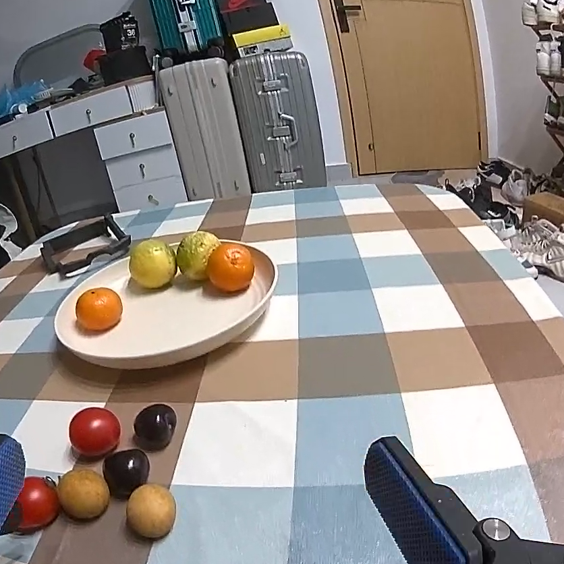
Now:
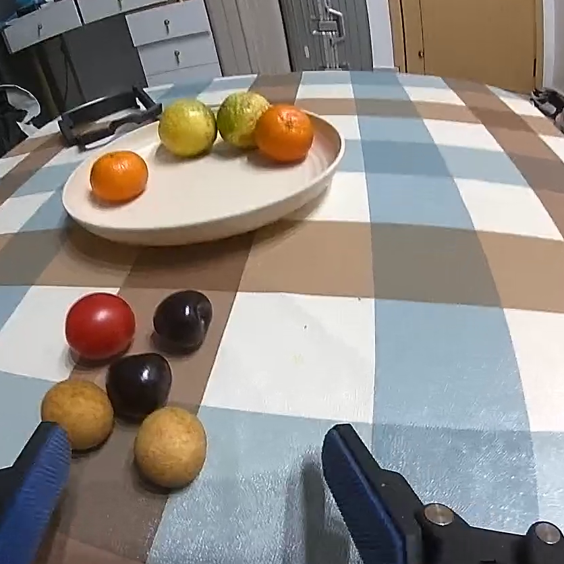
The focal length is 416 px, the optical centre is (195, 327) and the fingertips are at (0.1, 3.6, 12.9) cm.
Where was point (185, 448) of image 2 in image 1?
[161, 508]
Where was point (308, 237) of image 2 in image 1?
[249, 355]
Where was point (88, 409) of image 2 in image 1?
[92, 488]
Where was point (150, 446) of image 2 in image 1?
[137, 509]
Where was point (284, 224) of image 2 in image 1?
[230, 347]
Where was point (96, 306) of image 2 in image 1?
[91, 417]
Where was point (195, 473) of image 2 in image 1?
[170, 527]
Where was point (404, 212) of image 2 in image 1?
[327, 326]
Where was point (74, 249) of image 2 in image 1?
[66, 370]
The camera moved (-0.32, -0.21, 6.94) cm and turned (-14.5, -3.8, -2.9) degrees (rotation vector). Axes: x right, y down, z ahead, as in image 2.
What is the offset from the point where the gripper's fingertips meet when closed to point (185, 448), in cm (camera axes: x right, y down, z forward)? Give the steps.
Match in image 1: (161, 508)
Lens distortion: too large to triangulate
Depth ≈ 12.6 cm
Right of the camera = (x - centre x) * depth / focal length = (185 - 195) * 12.6 / 416 = -0.3 cm
Down from the camera = (y - centre y) * depth / focal length = (448 - 327) * 12.6 / 416 = 3.7 cm
Offset = (right, down, depth) - fingertips = (-0.3, 3.7, 12.6) - (0.1, 3.6, 12.9) = (-0.4, 0.1, -0.3) cm
If I closed now, would that point be between the fingertips? yes
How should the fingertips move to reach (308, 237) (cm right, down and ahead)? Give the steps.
Match in image 1: (249, 355)
Lens distortion: too large to triangulate
Depth ≈ 21.9 cm
Right of the camera ≈ 6.2 cm
Down from the camera ≈ -5.0 cm
Offset = (right, down, depth) - fingertips = (6.2, -5.0, 21.9) - (0.1, 3.6, 12.9) = (6.1, -8.6, 9.0) cm
If I closed now, would that point be between the fingertips? no
